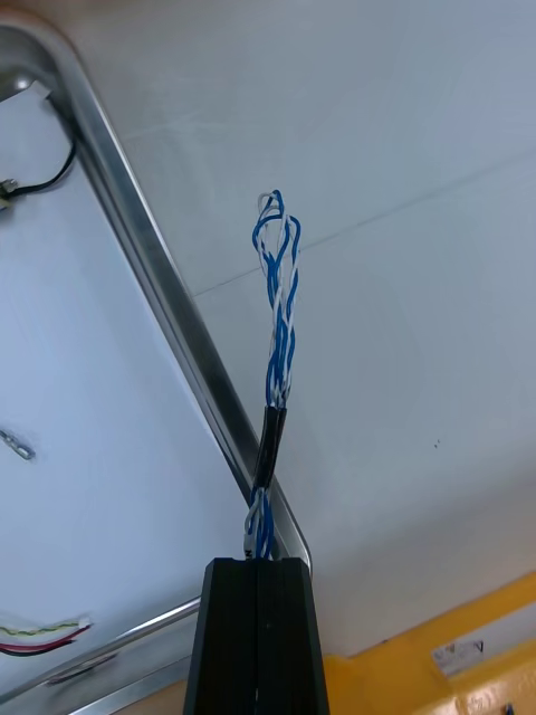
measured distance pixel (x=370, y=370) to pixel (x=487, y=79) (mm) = 182
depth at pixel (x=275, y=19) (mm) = 245
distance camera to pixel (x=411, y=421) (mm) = 264
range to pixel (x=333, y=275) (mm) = 256
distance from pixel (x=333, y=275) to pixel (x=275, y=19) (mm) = 147
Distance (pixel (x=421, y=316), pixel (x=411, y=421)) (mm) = 63
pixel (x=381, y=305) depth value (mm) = 259
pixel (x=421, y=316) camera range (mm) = 260
